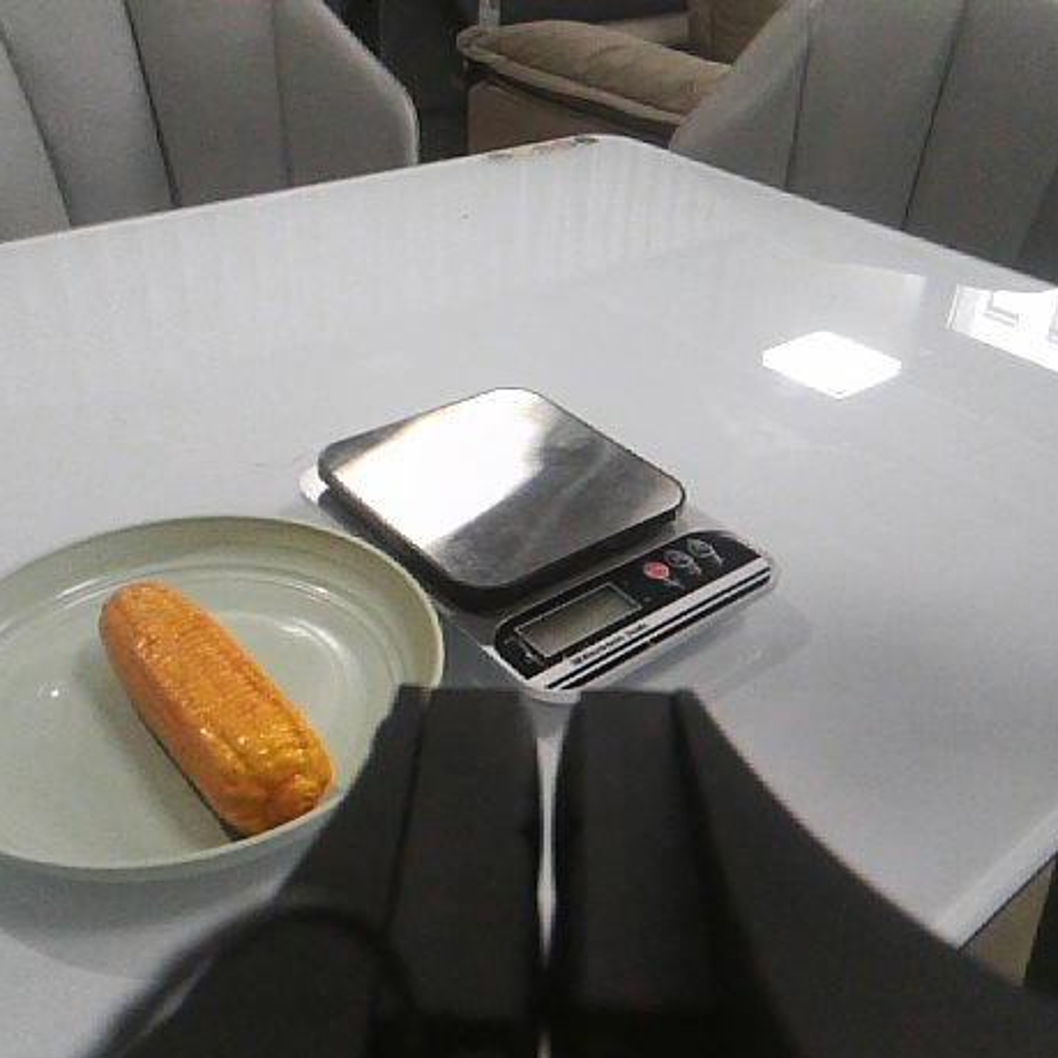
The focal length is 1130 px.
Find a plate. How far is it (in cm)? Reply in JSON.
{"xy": [26, 750], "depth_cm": 41.9}
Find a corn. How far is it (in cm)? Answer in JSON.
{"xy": [245, 747], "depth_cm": 37.7}
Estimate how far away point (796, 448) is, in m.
0.659
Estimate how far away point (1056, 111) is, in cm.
105.3
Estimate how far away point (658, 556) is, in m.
0.516
